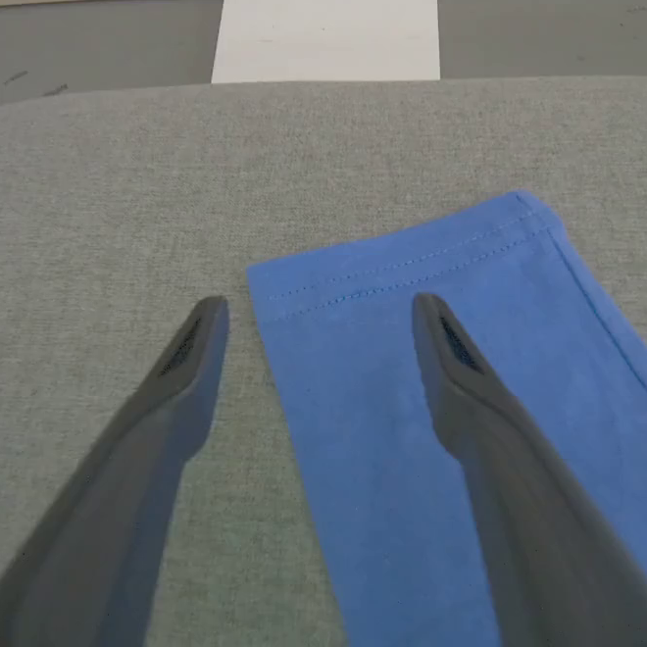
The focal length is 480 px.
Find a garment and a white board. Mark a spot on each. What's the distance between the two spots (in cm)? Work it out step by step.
Garment: at (493, 258), depth ≈ 15.7 cm
White board: at (331, 6), depth ≈ 48.7 cm
Difference in the image plane ≈ 27.2 cm
Depth difference = 48.7 − 15.7 = 33.0 cm
Total distance = √(difference in the image plane² + depth difference²) = √(27.2² + 33.0²) = 42.8 cm
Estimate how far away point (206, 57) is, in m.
0.678
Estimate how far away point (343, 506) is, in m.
0.136
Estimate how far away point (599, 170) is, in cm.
16.7
